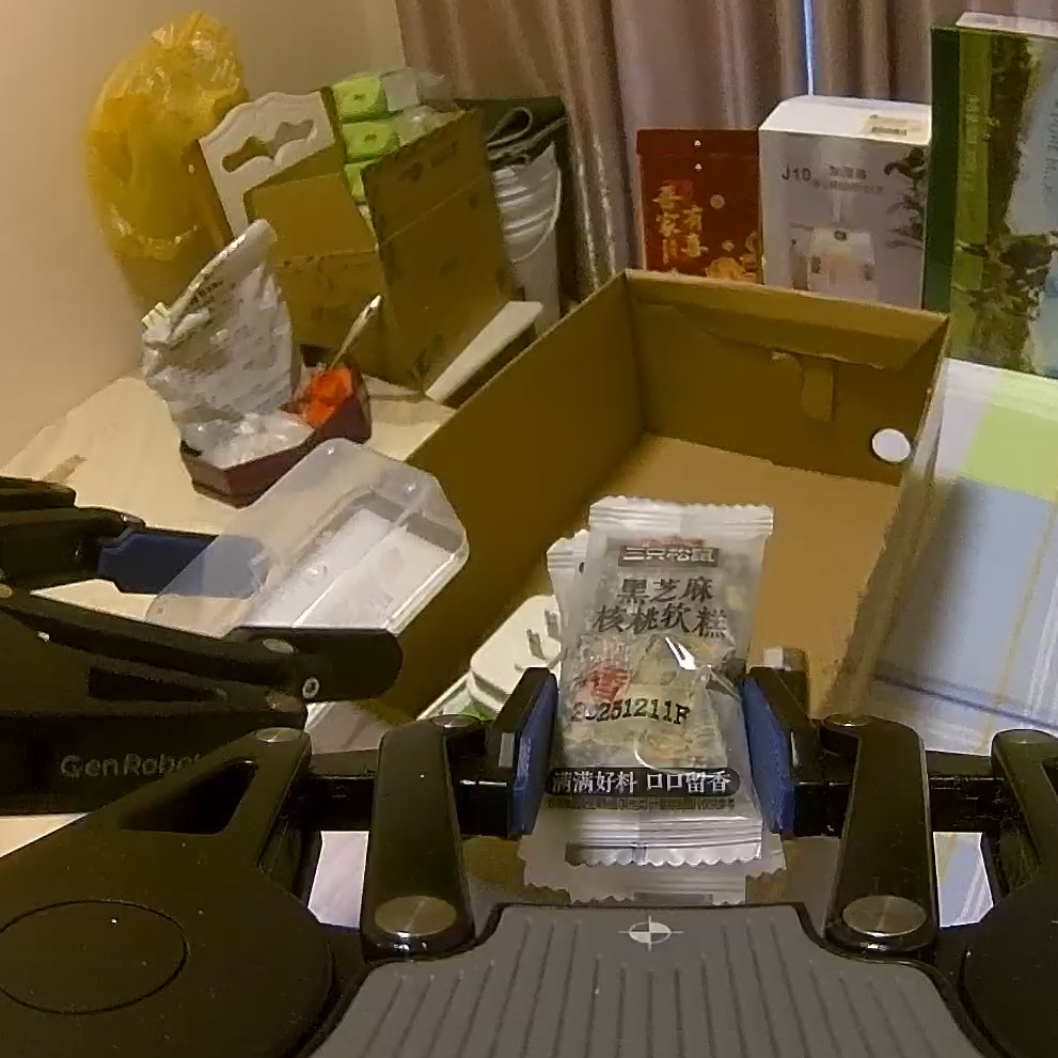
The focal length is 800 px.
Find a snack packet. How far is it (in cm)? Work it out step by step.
Location: (664, 591)
Opposite edges: (573, 642), (743, 664)
Size in the image = sqrt((743 - 573)^2 + (664 - 642)^2) = 171 px
Actual size ≈ 3.1 cm
Depth = focal length * actual size / size in the image = 800 * 3.1 / 171 = 14.5 cm
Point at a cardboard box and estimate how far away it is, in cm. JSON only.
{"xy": [842, 162], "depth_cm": 55.8}
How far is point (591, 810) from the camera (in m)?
0.121
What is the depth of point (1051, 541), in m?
0.454
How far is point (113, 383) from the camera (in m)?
1.427
